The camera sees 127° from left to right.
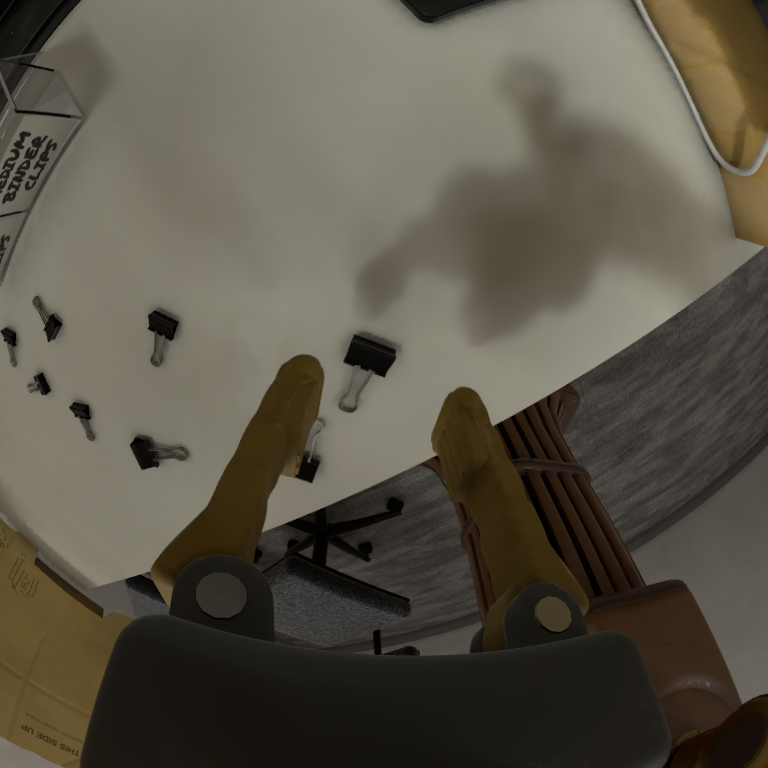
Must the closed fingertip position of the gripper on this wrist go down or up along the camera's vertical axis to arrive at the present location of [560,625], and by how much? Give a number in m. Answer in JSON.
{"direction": "down", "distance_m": 0.041}

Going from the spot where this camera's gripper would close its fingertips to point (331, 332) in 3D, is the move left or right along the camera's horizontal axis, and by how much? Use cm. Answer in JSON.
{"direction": "left", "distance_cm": 2.8}

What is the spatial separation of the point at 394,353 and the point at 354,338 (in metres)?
0.02

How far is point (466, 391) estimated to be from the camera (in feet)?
0.42

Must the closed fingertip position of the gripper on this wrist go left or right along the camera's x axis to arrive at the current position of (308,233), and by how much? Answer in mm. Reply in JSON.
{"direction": "left", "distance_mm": 38}

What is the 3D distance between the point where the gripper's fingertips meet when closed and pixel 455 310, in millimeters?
83

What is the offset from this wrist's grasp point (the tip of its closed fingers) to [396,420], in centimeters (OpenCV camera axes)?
(0.9, 1.5, 8.6)

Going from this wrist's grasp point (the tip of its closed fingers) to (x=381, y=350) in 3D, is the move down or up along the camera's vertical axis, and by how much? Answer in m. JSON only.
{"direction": "up", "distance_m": 0.027}

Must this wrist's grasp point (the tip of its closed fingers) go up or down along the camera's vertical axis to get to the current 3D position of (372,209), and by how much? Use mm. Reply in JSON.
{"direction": "up", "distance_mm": 97}

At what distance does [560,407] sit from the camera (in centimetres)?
81.7

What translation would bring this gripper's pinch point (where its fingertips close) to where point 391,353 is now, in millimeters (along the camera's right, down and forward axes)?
(5, -25, 57)

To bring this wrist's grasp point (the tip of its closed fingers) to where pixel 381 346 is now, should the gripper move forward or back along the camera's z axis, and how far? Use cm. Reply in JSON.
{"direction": "forward", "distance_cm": 5.8}

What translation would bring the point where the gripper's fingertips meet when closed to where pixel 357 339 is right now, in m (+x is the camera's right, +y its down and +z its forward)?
(-0.013, -0.033, 0.053)

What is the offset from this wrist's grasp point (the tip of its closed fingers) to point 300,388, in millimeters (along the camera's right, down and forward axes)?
(-26, -7, -24)

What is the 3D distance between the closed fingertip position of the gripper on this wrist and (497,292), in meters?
0.10

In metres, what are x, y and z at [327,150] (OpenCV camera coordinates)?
(-0.028, -0.117, 0.144)

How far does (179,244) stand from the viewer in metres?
0.16

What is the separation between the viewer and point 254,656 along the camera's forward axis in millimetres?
31
